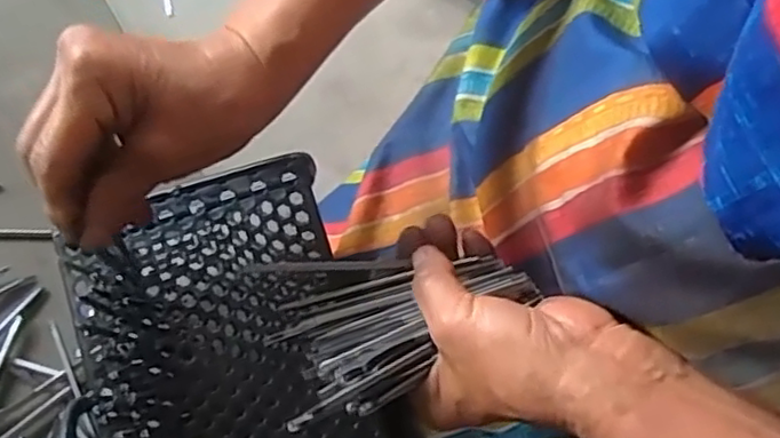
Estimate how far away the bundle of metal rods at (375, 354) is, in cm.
34.9
